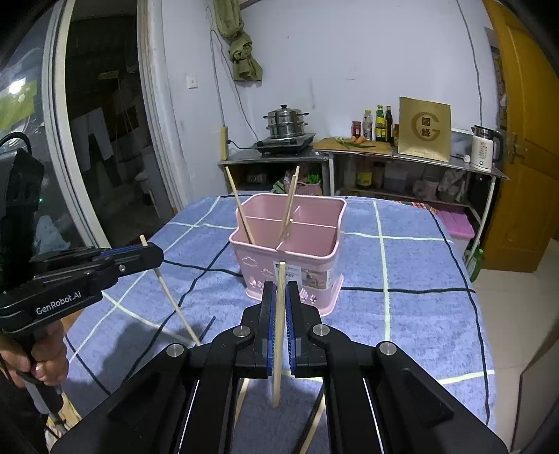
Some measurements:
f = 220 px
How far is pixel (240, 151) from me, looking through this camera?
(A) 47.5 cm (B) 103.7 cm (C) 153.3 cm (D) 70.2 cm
C
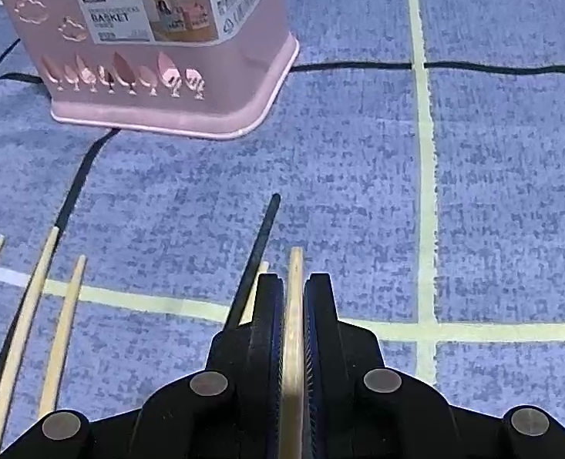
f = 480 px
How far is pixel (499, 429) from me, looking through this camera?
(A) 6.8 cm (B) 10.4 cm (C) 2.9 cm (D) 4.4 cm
A
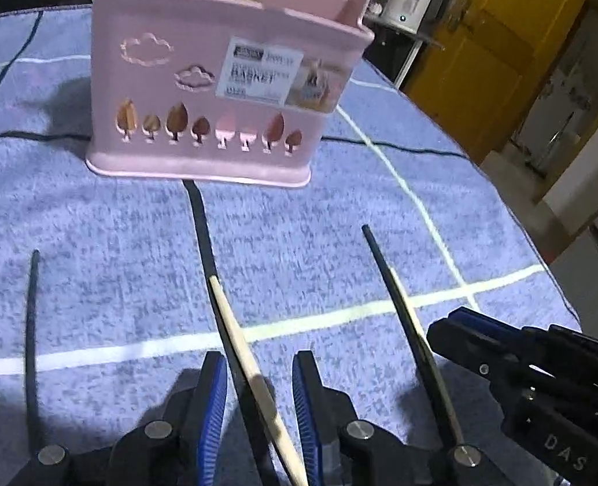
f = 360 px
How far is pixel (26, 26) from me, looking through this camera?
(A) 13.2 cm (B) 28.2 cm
B
